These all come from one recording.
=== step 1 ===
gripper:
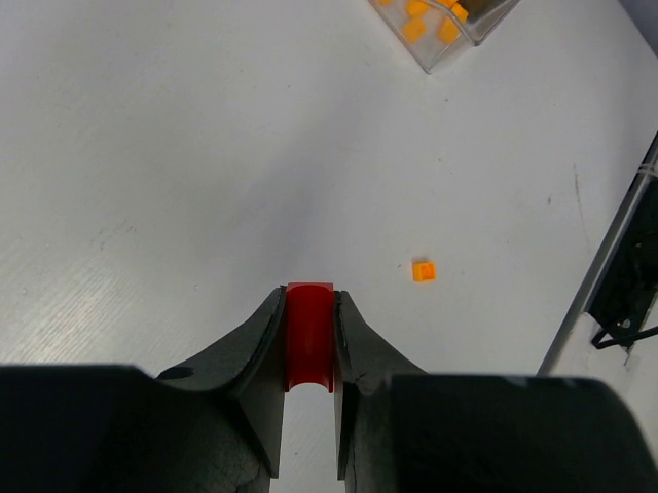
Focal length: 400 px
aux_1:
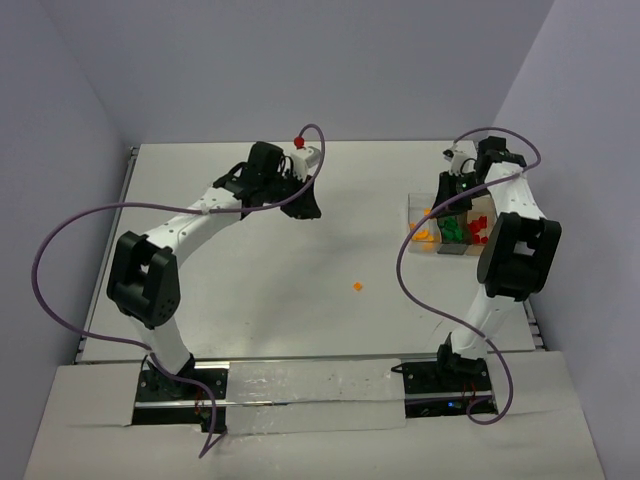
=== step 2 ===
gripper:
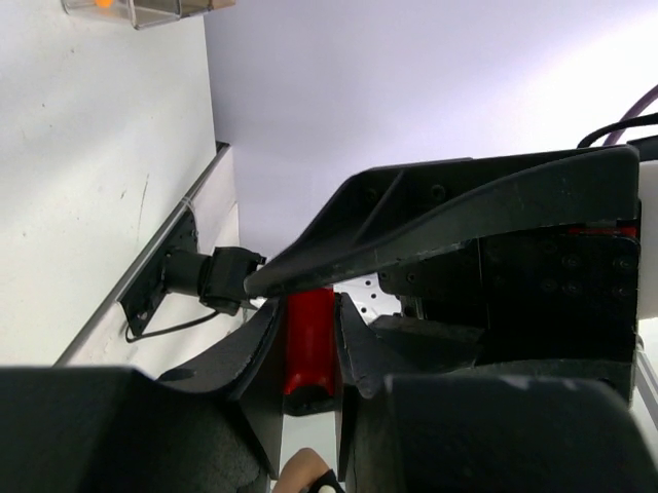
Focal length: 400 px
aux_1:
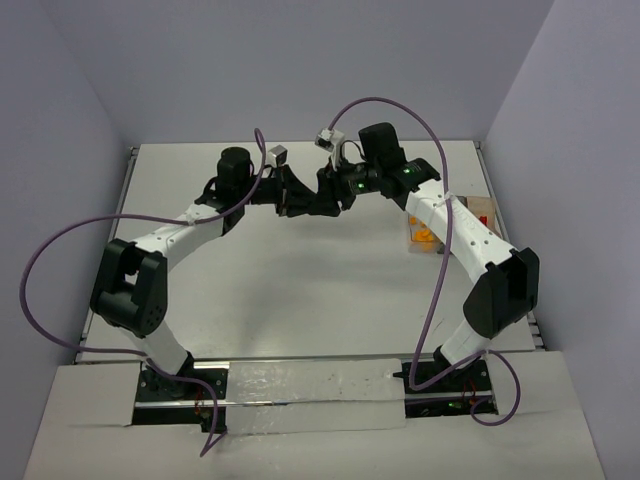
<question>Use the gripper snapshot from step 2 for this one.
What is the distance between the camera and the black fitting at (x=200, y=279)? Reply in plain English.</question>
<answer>The black fitting at (x=200, y=279) is at a depth of 0.555 m.</answer>
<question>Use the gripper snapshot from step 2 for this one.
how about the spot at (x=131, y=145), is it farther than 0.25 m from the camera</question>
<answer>yep</answer>
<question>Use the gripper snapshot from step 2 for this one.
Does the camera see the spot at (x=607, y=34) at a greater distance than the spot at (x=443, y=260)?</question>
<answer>yep</answer>
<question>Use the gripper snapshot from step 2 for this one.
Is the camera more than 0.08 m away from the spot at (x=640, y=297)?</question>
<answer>yep</answer>
